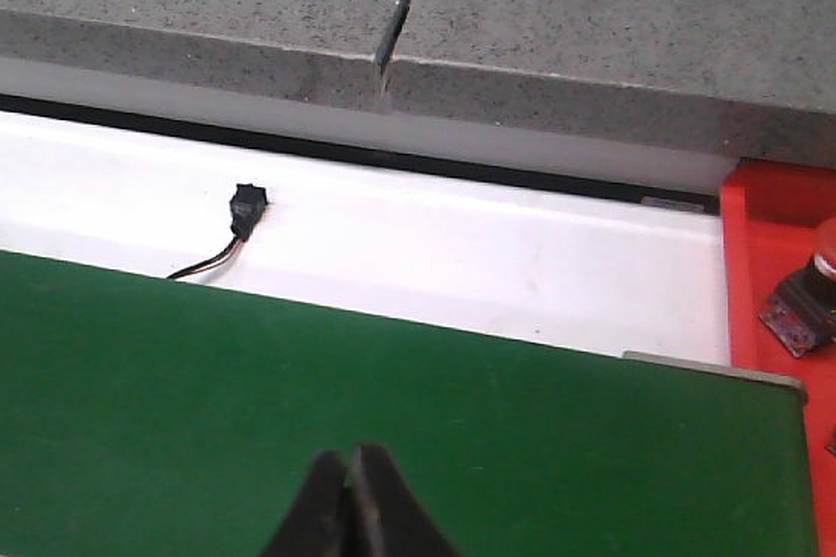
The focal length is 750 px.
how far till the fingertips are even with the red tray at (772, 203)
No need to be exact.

That'd be 36 centimetres.

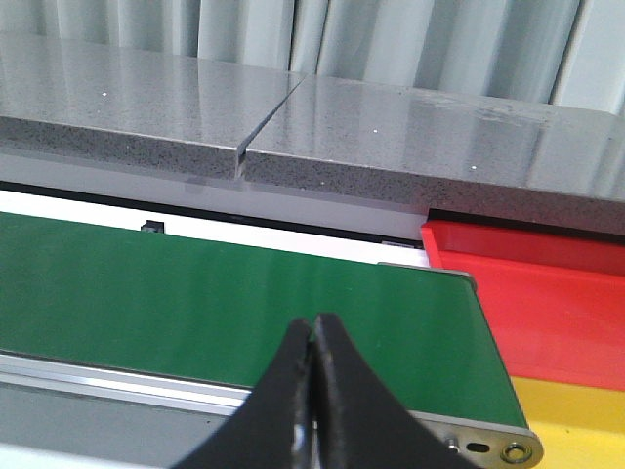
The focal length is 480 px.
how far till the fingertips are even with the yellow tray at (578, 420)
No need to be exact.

That'd be 18 centimetres.

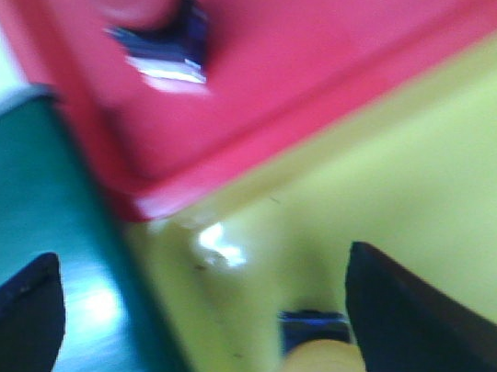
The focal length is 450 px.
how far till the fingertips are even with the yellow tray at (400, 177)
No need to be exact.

That'd be 11 centimetres.

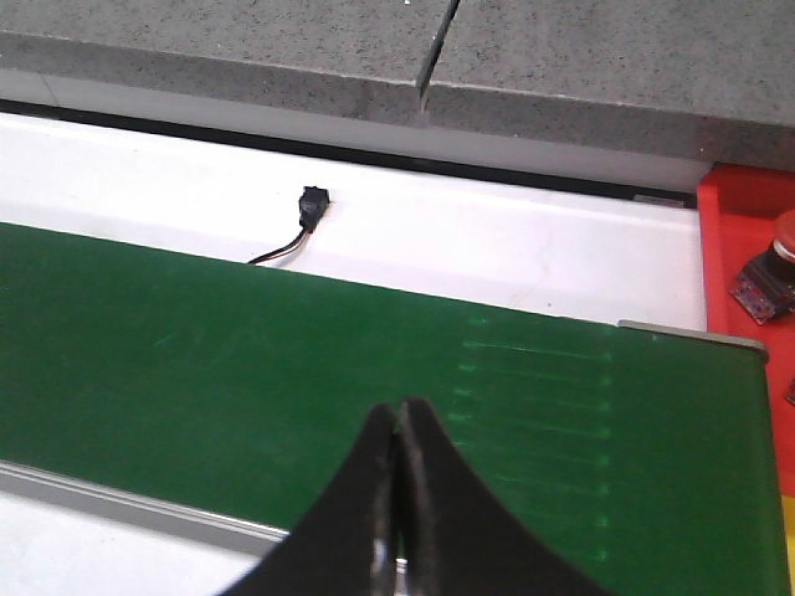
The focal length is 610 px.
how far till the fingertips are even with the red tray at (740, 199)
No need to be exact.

That'd be 36 centimetres.

